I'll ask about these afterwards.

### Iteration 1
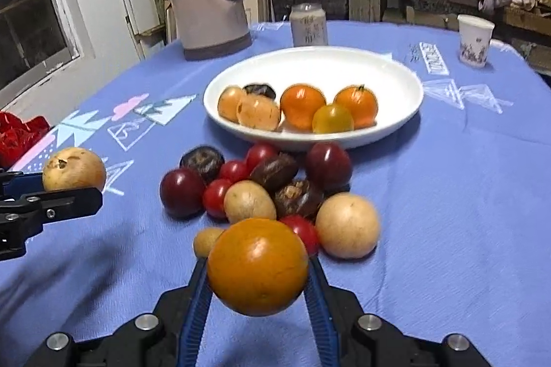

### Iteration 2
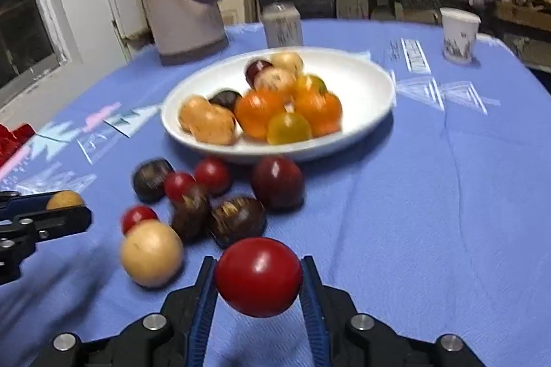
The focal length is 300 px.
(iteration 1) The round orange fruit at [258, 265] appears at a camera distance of ten centimetres.
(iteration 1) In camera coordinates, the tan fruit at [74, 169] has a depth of sixteen centimetres.
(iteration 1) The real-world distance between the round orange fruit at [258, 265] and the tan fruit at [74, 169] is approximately fourteen centimetres.
